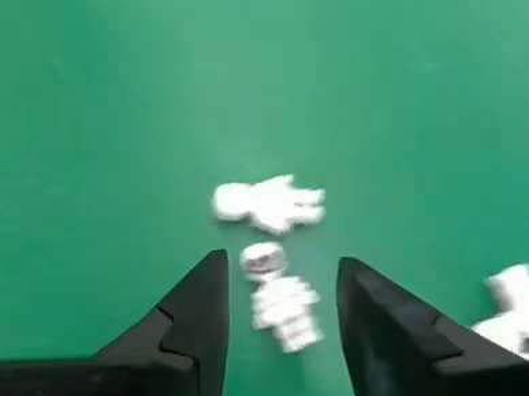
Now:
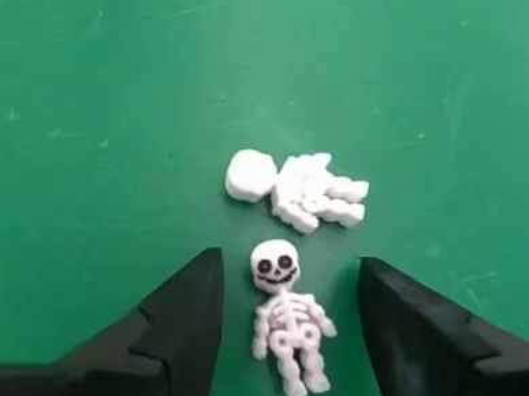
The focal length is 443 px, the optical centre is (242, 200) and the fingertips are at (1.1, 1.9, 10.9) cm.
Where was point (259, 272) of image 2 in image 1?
[248, 268]
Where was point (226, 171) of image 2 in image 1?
[211, 200]
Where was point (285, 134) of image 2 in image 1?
[254, 167]
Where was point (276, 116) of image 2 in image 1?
[245, 155]
